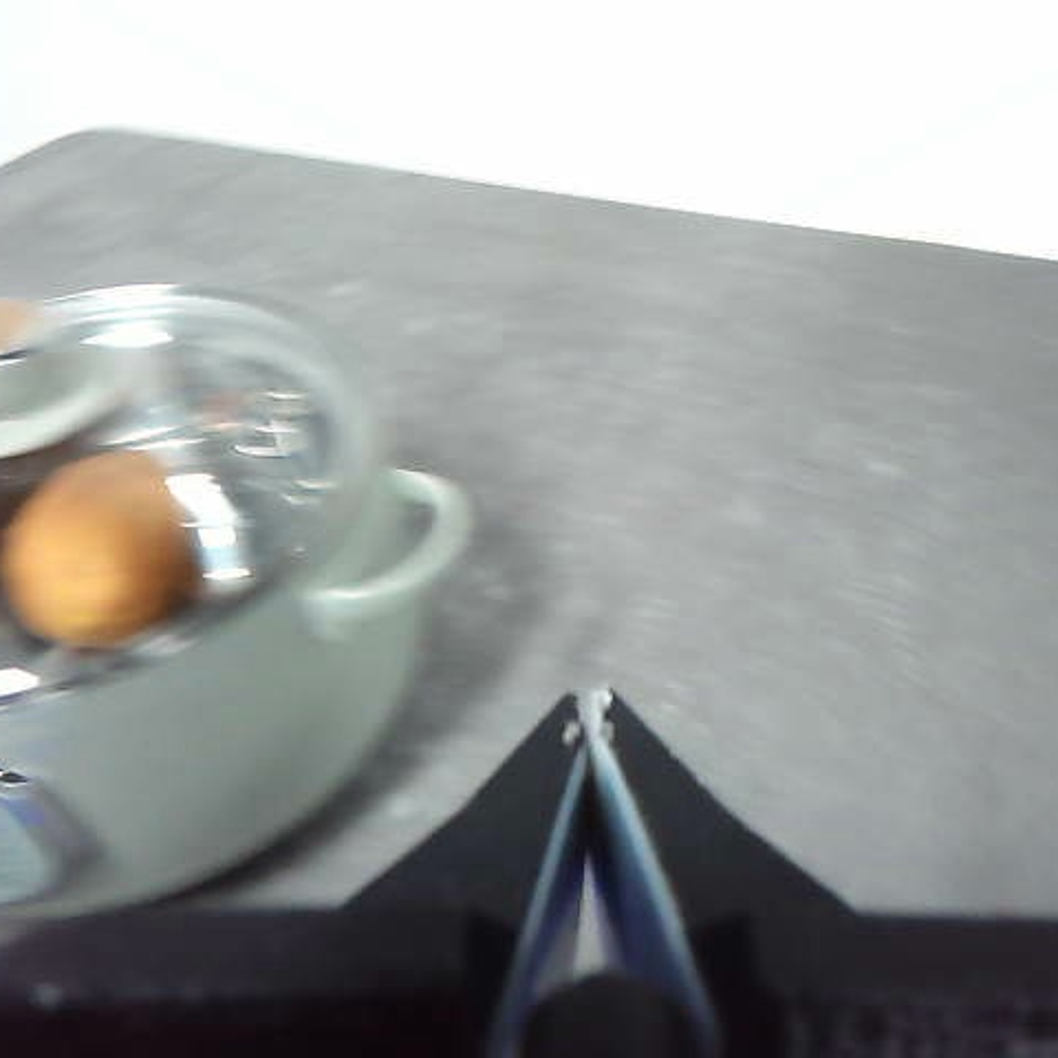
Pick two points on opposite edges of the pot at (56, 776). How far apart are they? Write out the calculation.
True size ≈ 24.8 cm
Opposite edges: (164, 891), (173, 287)
Apparent size = √((173 − 164)² + (891 − 287)²) = 604 px
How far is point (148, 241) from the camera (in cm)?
78.7
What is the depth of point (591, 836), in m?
0.116
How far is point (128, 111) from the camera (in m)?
0.950
